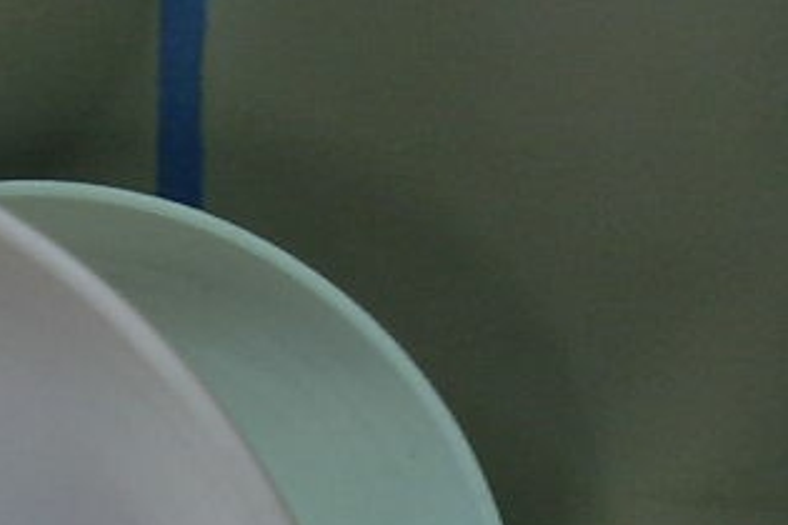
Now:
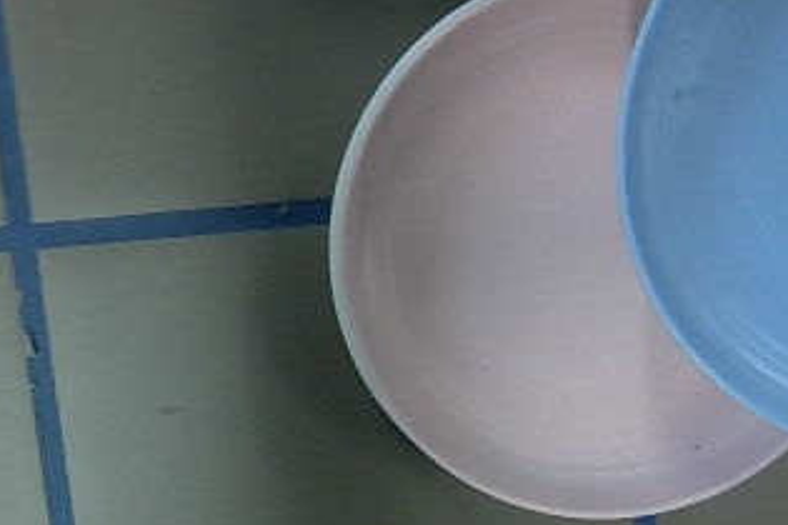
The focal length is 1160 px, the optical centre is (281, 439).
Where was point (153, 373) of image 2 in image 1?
out of view
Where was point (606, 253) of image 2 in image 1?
out of view
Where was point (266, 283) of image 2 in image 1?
out of view
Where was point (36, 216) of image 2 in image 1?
out of view
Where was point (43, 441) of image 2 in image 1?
out of view
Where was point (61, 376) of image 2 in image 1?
out of view
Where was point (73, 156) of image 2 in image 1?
out of view
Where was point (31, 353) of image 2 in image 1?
out of view
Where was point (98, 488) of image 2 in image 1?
out of view
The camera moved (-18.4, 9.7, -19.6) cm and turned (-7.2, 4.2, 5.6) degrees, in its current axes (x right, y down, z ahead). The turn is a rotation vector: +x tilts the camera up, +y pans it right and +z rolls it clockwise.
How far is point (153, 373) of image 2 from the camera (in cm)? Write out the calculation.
Same point in image 1: out of view, so can't triangulate
Depth by eye ≈ 46.4 cm
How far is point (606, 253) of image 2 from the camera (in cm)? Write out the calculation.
Same point in image 1: out of view, so can't triangulate
Depth by eye ≈ 45.4 cm
